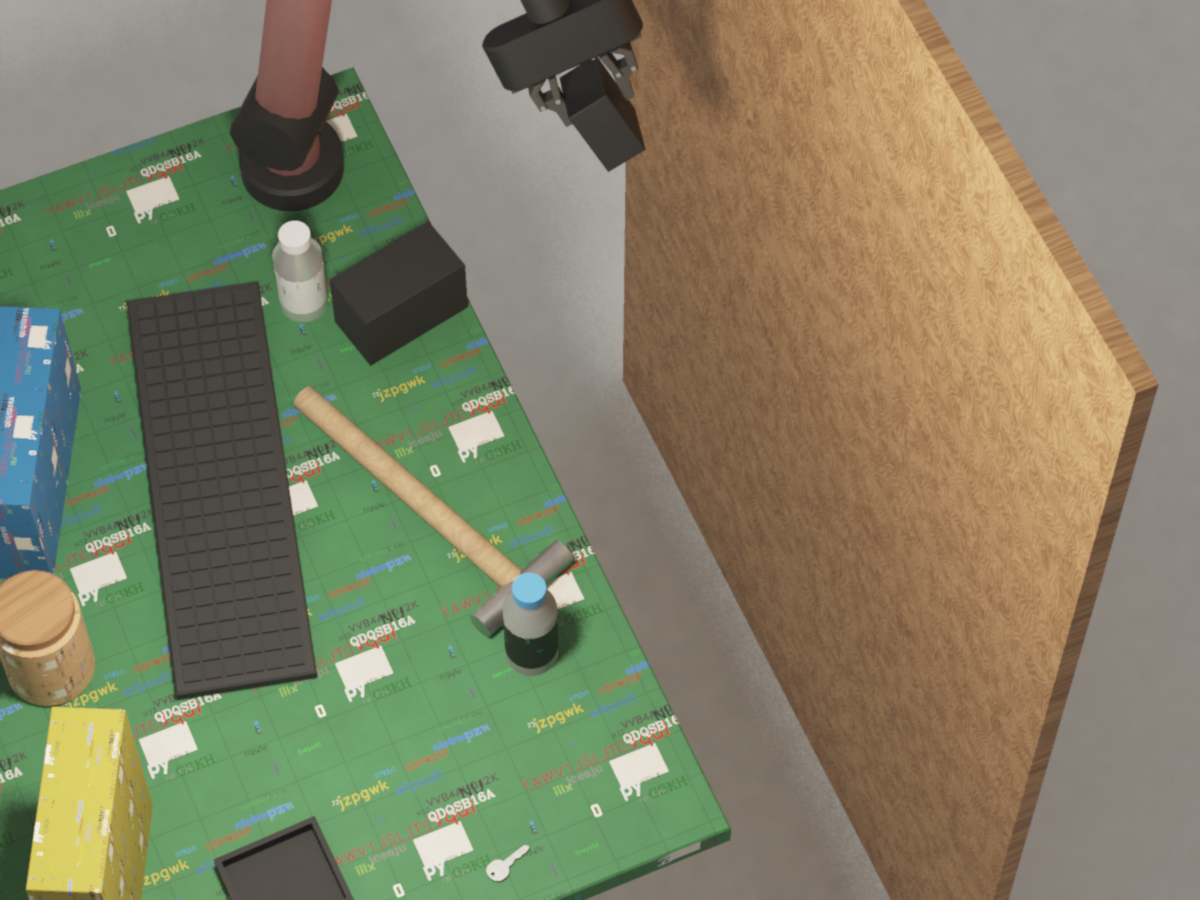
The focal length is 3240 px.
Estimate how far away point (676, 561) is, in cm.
400.8
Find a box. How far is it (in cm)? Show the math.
Position in the image: (602, 114)
Edge pixels: (571, 71), (632, 156)
Size in pixels = √((632 - 571)² + (156 - 71)²) = 105 px
Real size ≈ 10.0 cm
Distance from the camera = focal length × real size / size in pixels = 3240 × 10.0 / 105 = 308.6 cm
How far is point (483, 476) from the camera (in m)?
3.09
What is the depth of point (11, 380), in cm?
297.2
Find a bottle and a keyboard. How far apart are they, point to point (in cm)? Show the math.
Bottle: at (299, 273), depth ≈ 310.4 cm
Keyboard: at (220, 492), depth ≈ 306.7 cm
Offset in the image plane ≈ 22.1 cm
Depth offset = 310.4 - 306.7 = 3.7 cm
Distance = √(offset in the image plane² + depth offset²) = √(22.1² + 3.7²) = 22.4 cm
